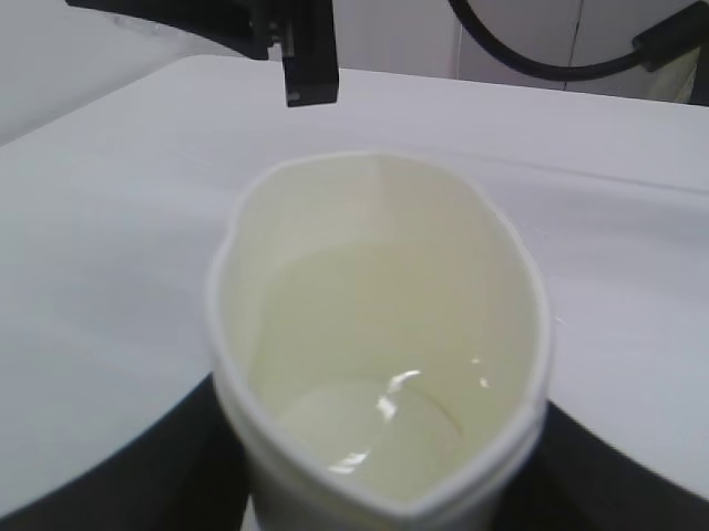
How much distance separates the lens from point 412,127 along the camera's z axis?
1.622ft

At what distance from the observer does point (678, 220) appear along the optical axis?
364mm

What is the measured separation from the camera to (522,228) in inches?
14.14

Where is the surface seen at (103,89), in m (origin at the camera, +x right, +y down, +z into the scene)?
(-0.260, -0.164, 0.569)

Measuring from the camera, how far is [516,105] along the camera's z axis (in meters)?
0.532

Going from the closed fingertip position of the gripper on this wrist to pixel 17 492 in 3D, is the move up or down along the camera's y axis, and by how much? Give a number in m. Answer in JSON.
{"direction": "down", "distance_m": 0.062}

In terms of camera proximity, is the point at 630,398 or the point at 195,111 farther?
the point at 195,111

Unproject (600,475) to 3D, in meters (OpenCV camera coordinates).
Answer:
(0.032, 0.030, 0.072)

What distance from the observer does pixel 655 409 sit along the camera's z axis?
24.2 cm

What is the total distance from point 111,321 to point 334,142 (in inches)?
9.86

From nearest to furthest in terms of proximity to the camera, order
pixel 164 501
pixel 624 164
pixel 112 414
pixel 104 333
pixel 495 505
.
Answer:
pixel 164 501 → pixel 495 505 → pixel 112 414 → pixel 104 333 → pixel 624 164

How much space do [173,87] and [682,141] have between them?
0.490 m

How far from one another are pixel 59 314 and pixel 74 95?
12.94 inches

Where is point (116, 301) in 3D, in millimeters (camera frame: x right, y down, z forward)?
(-130, 30, 301)

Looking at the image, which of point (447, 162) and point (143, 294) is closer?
point (143, 294)

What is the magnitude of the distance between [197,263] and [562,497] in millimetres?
288

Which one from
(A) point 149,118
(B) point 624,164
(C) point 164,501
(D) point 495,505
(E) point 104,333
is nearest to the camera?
(C) point 164,501

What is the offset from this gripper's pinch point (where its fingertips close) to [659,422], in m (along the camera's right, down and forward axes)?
(0.129, 0.044, 0.116)

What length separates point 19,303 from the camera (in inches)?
11.76

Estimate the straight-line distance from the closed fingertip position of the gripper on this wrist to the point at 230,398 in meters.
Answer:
0.033

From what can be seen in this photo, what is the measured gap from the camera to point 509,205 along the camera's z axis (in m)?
0.383

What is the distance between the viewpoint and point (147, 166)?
0.435 metres

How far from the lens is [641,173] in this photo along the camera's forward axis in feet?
1.367

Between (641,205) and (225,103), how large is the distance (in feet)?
1.260

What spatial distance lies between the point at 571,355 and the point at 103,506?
245 mm

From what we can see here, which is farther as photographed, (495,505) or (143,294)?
(143,294)

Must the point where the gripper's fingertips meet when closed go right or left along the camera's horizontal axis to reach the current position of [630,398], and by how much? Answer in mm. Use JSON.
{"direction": "right", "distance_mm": 122}
